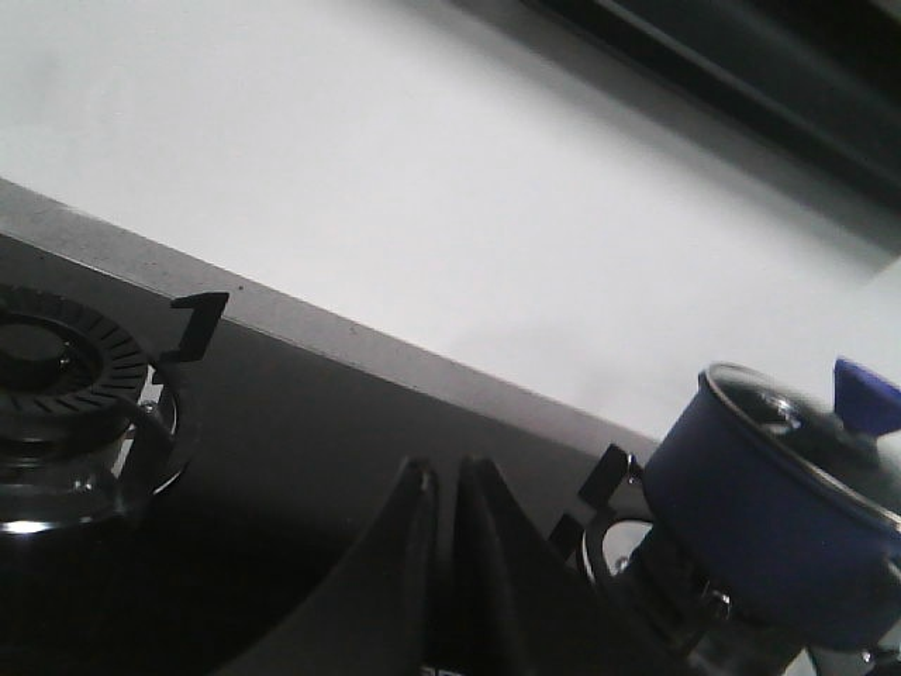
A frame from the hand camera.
Which direction, left or right, do you sweep the blue knob at 866,396 to get it farther from the gripper, as the camera sees it?
=> right
If this photo were printed and then turned round through a full circle, which side would the blue knob at 866,396 be on, left or right?
=> right
If the pot at 775,514 were knocked straight sideways toward the closer of the photo's left and right edges, which edge would it head for, left or right?
=> right
